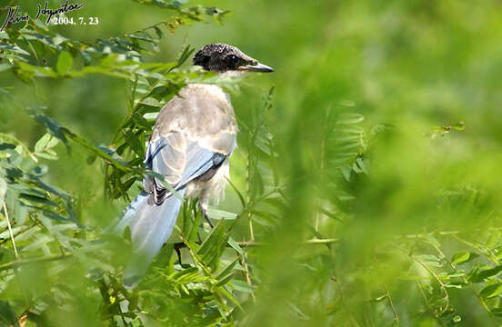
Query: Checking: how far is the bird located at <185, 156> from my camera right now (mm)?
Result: Roughly 898 mm
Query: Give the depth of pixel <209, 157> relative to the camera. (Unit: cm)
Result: Roughly 93.1 cm
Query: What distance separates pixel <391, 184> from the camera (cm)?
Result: Roughly 41.9 cm
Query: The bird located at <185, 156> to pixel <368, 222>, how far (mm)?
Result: Roughly 496 mm
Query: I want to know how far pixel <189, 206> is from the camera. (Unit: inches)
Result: Roughly 24.3 in
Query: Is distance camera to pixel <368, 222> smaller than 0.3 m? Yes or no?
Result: No
